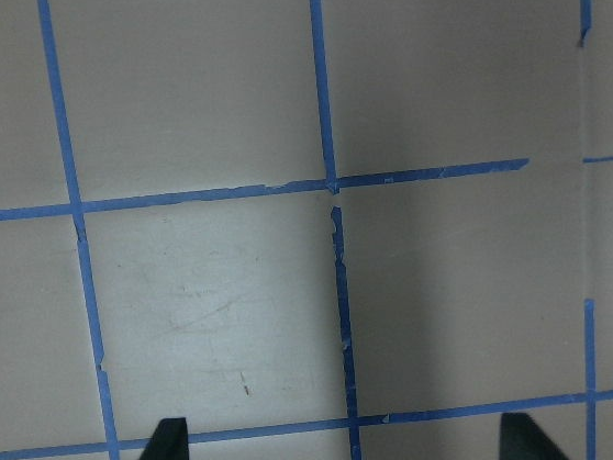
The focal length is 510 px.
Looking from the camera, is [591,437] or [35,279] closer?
[35,279]

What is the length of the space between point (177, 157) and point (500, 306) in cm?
34.2

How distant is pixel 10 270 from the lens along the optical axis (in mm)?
480

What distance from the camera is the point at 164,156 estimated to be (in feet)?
1.553

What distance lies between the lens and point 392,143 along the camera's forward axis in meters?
0.479

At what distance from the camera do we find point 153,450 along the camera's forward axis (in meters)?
0.124

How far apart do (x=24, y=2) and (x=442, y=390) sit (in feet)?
1.748

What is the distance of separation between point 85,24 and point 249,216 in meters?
0.226

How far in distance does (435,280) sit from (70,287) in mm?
351

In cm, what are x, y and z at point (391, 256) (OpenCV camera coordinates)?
(8.2, 2.5, 49.0)

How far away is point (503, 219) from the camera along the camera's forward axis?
0.489 metres

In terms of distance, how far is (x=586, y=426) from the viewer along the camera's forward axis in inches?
20.27

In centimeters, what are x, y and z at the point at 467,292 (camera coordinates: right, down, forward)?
(15.7, 6.1, 49.6)

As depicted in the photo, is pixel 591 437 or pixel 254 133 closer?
pixel 254 133

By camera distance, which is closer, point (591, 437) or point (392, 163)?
point (392, 163)

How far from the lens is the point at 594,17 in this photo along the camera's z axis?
47.1 cm

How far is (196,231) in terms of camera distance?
0.482 metres

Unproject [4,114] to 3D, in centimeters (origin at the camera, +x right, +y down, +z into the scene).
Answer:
(-27.6, -10.6, 46.5)

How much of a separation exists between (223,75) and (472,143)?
0.239 meters

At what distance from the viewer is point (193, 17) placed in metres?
0.461

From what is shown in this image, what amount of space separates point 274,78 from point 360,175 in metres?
0.119
